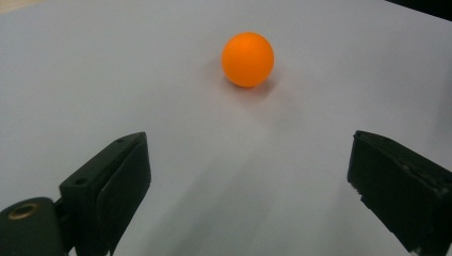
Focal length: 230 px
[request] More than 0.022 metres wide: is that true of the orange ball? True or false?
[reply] true
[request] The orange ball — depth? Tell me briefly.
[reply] Roughly 0.159 metres.
